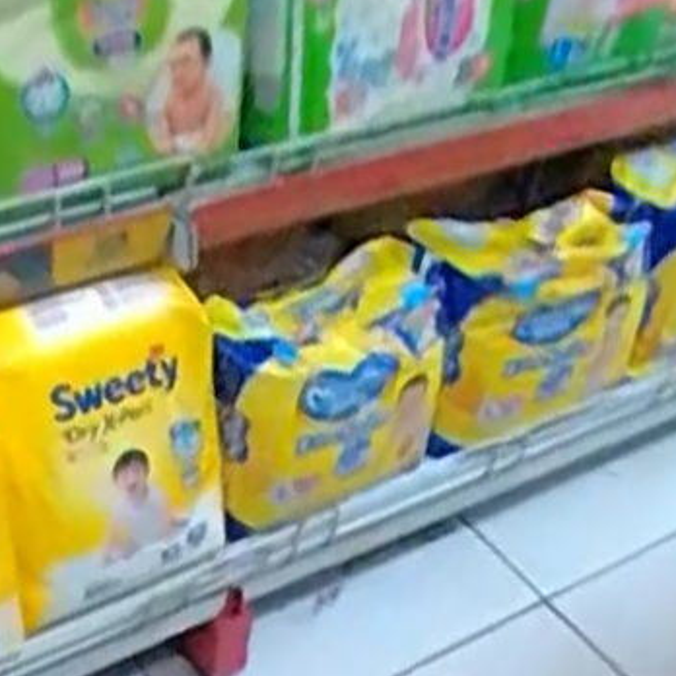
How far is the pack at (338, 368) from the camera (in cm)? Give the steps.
Endpoints: (402, 239), (230, 533)
Actual size ≈ 28.4 cm
Apparent size = √((402 − 230)² + (533 − 239)²) = 341 px
Focal length ≈ 1250 px
Distance = focal length × actual size ÷ apparent size = 1250 × 28.4 ÷ 341 = 104.1 cm
